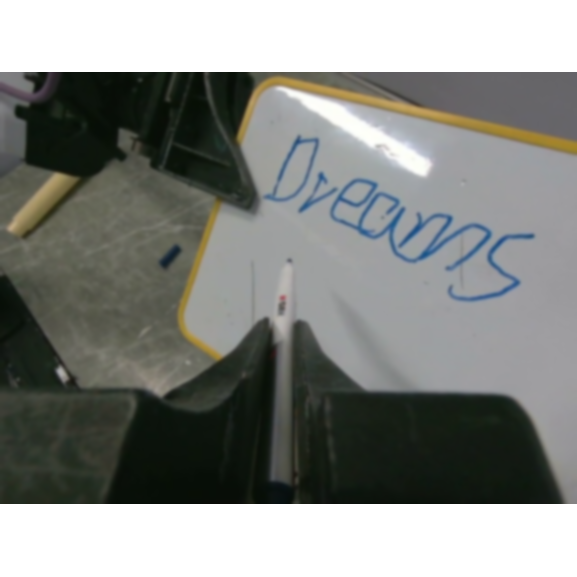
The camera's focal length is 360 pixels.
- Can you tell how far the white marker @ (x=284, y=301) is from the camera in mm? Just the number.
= 156
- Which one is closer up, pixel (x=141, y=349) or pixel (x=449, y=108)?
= pixel (x=141, y=349)
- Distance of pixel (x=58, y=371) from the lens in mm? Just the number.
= 511
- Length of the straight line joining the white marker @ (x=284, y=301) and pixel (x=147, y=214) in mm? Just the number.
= 547
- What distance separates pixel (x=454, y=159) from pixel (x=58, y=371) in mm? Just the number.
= 570
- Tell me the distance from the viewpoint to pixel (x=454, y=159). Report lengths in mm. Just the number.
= 207
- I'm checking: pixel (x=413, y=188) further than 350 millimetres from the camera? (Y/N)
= N.
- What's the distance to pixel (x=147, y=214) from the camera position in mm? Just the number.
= 621
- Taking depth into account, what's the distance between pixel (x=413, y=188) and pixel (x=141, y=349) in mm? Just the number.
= 444
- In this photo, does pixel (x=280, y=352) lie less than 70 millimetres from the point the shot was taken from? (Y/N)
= N.
